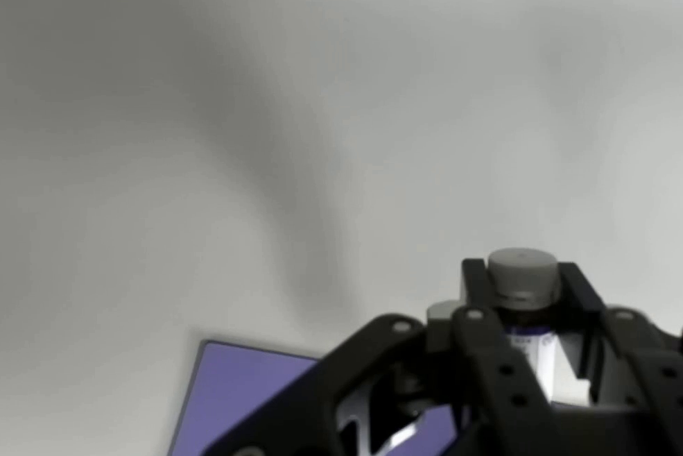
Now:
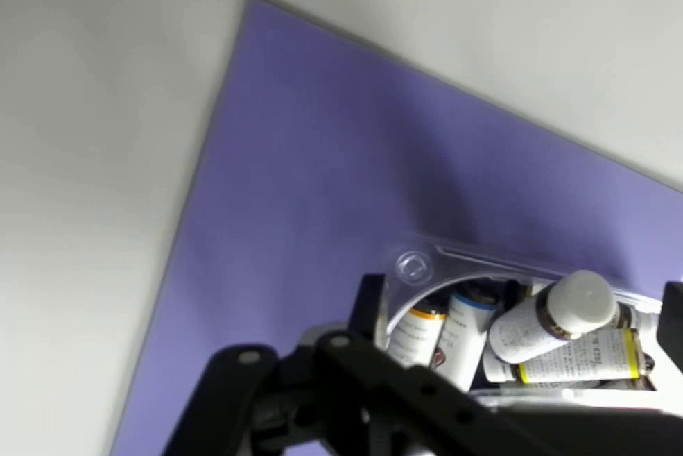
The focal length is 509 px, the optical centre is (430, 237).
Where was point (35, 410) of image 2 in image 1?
out of view
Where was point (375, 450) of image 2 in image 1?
on the gripper
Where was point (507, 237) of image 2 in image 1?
out of view
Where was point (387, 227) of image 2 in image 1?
out of view
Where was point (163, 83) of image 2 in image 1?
[100, 454]
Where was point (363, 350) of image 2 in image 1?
on the gripper
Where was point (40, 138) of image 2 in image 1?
out of view
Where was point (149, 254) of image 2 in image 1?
out of view
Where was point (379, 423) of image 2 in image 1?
on the gripper
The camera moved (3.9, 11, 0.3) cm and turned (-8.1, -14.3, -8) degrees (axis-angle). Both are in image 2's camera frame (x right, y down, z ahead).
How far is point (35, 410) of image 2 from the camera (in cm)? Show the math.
In image 1: out of view, so can't triangulate
Estimated depth ≈ 27.4 cm
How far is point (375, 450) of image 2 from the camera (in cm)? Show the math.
In image 1: it moves with the camera, so can't triangulate
Estimated depth ≈ 9.8 cm
